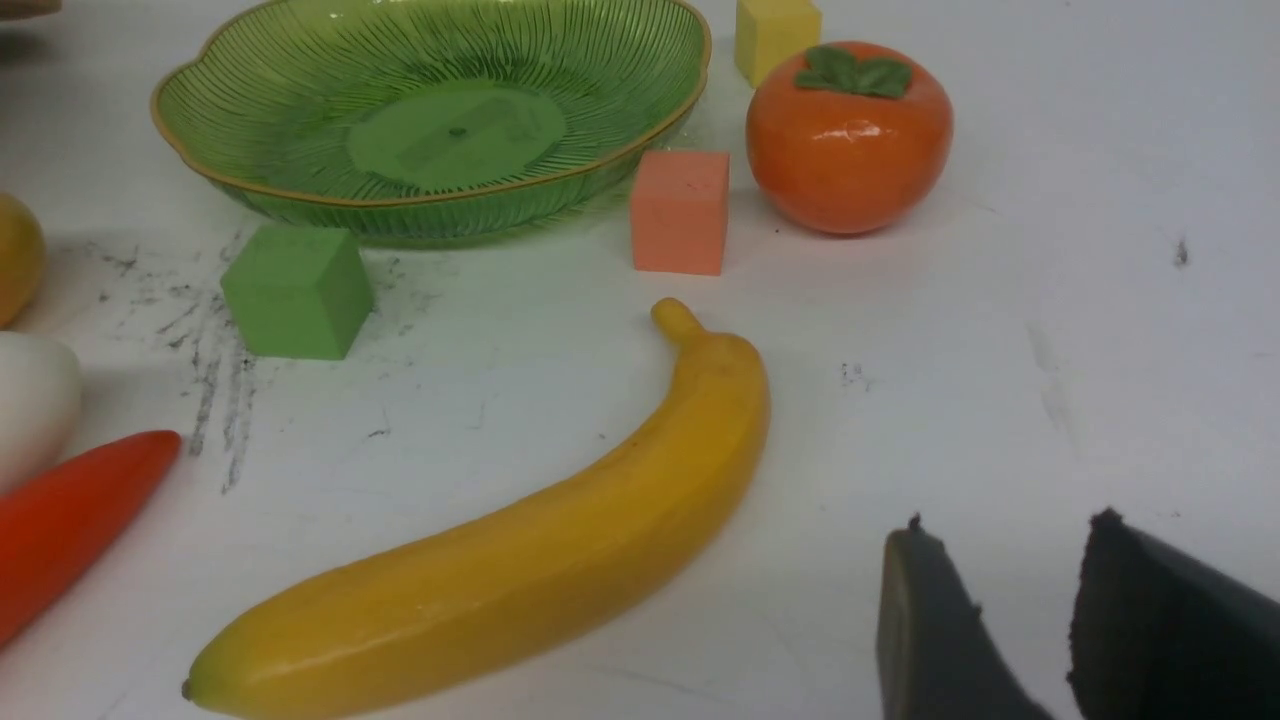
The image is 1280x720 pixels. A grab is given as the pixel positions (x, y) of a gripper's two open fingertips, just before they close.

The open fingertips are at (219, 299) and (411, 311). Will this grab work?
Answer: Yes

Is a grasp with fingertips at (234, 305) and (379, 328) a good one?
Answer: Yes

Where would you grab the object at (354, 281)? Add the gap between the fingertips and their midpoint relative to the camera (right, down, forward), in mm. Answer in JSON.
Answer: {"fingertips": [[200, 342], [414, 283]], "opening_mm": 77, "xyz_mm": [-129, -24, 336]}

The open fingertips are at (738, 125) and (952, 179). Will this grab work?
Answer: Yes

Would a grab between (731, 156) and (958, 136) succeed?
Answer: Yes

